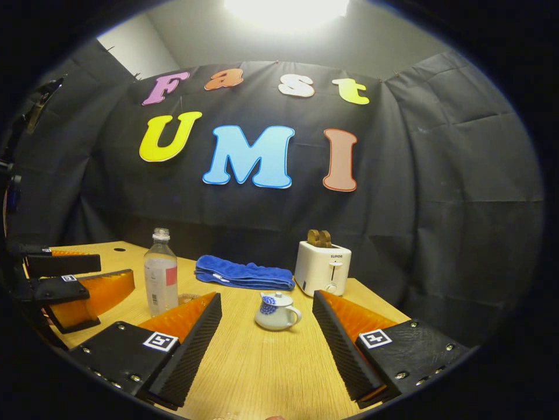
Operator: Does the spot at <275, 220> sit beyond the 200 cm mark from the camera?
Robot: no
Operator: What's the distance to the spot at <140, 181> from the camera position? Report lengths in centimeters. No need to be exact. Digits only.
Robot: 65
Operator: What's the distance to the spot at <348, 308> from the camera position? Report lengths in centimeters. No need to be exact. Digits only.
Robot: 11
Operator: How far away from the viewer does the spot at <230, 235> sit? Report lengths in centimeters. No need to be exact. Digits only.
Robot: 68
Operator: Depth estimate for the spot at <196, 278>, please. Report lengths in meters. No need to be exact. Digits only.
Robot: 0.50
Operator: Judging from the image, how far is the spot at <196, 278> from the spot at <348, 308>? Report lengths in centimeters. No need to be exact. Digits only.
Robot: 52
